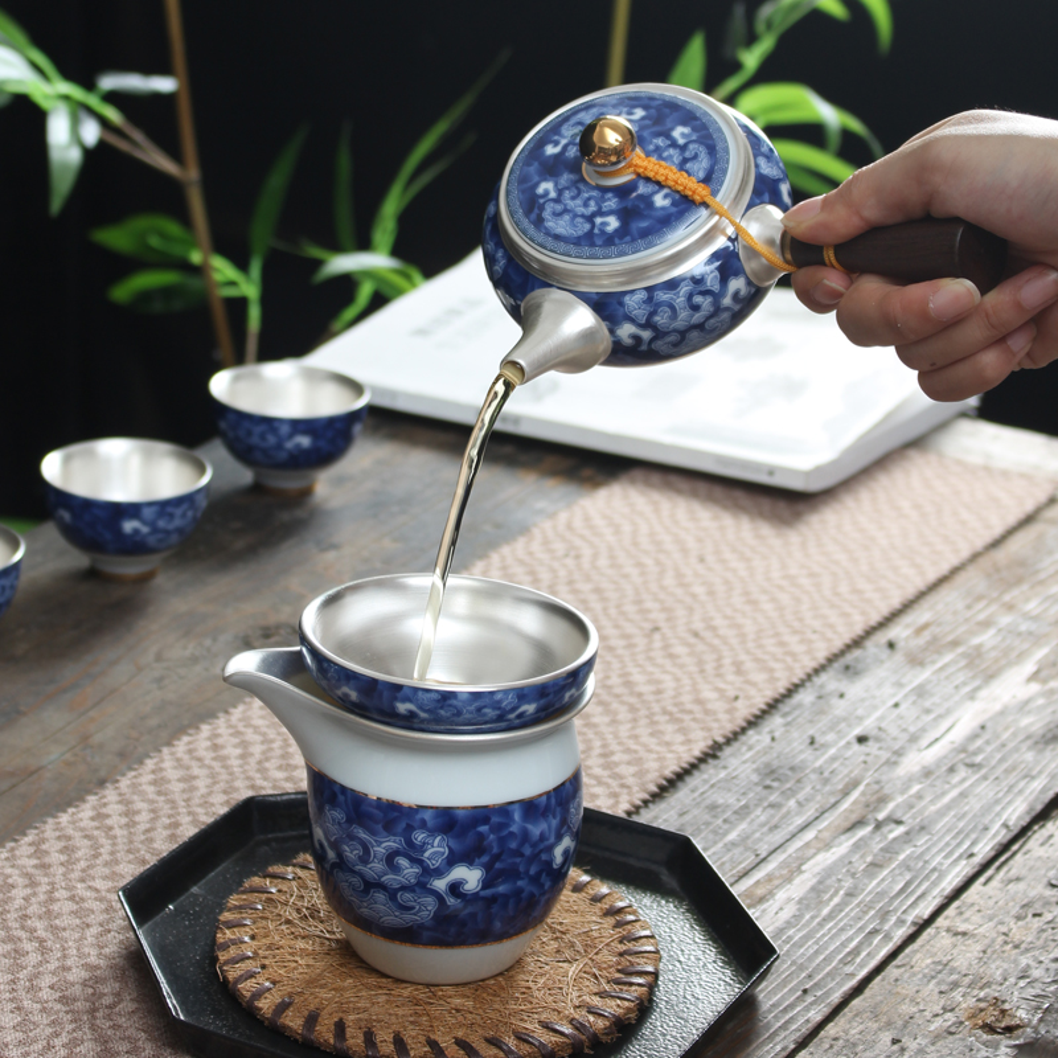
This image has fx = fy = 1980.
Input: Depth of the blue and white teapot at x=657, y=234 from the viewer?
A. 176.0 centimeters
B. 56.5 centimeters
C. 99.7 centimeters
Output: B
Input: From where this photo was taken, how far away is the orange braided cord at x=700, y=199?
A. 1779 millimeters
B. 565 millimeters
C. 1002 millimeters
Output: B
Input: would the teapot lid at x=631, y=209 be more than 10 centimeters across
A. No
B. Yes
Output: A
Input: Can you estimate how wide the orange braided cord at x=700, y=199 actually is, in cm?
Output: 0.5 centimeters
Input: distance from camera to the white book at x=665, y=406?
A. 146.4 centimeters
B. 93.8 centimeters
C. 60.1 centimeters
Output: B
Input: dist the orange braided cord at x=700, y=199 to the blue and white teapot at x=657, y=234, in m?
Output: 0.016 meters
